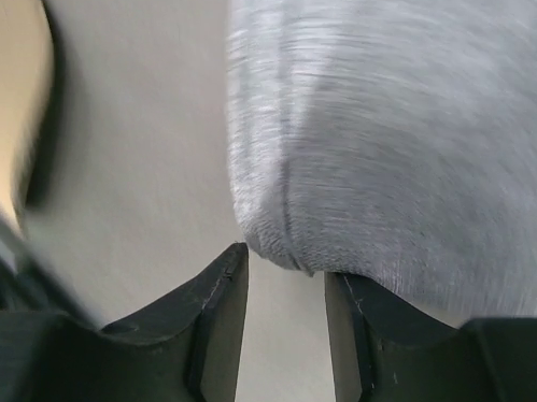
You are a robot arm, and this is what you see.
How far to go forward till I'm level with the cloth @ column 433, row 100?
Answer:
0.016 m
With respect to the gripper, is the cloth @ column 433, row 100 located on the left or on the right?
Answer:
right
